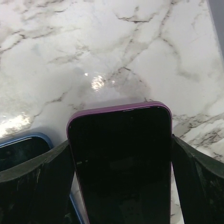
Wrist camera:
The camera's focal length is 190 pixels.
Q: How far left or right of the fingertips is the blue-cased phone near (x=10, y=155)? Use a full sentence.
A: With respect to the gripper tips, the lateral displacement of the blue-cased phone near (x=10, y=155) is 3.2 inches left.
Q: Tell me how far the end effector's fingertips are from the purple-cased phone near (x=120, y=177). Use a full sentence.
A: The purple-cased phone near (x=120, y=177) lies roughly 1.1 inches from the fingertips.
